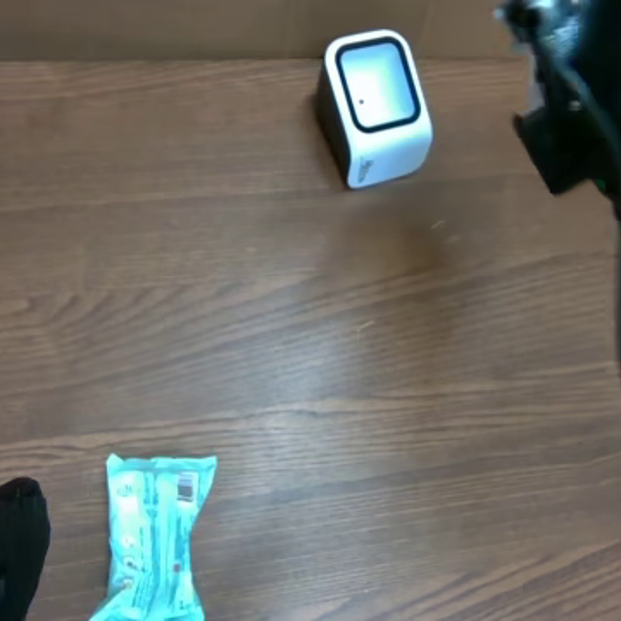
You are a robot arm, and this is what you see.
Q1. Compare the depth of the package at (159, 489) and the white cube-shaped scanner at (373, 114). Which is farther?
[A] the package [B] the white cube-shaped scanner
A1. B

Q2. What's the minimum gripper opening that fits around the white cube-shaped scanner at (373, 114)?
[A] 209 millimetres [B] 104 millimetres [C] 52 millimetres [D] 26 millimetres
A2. B

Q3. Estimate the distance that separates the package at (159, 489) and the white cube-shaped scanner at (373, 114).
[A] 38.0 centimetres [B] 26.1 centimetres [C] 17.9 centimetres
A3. A

